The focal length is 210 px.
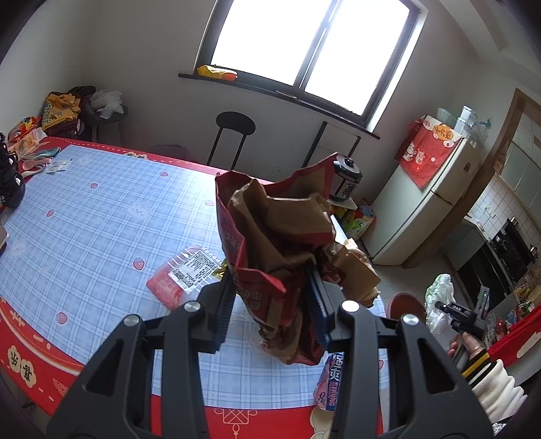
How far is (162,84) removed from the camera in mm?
990

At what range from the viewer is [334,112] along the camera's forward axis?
1.454 m

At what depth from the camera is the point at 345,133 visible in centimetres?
146.7

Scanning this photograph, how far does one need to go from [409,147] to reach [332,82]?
2.793 ft

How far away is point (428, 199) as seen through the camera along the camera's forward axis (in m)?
1.238

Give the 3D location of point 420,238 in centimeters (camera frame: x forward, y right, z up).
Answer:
(156.1, 138.1, -19.6)

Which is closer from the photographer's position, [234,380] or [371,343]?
[371,343]

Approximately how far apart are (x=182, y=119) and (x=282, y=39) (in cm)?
88.7

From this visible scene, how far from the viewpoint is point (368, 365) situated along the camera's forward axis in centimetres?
4.5

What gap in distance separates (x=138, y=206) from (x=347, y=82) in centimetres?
165.2

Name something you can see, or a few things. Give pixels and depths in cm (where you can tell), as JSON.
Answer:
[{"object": "blue snack wrapper", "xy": [330, 385], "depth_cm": 26.2}, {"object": "table", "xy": [88, 223]}, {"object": "striped cuff", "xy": [480, 365]}, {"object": "printed label", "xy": [189, 274], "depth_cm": 32.6}]

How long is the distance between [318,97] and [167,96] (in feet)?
3.525

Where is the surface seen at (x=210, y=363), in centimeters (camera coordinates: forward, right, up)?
(26.3, -9.8, -23.6)

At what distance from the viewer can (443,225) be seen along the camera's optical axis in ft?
4.821

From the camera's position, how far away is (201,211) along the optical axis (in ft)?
1.665

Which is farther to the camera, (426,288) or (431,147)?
(426,288)

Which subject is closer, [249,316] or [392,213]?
[249,316]

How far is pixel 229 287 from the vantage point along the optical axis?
3.64 inches
